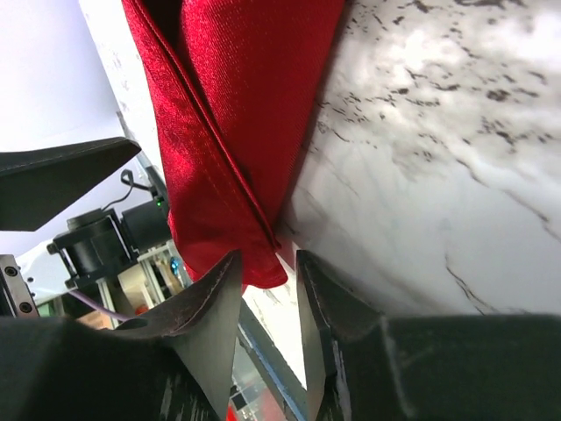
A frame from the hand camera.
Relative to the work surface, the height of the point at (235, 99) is 21 mm.
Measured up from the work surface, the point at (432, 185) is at 0 mm.
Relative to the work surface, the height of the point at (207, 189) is 28 mm.
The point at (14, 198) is 97 mm above the work surface.
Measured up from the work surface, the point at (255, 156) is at 16 mm.
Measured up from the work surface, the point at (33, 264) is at 170 mm.
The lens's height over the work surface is 58 mm.
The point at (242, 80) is 19 mm above the work surface.
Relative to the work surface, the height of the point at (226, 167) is 23 mm.
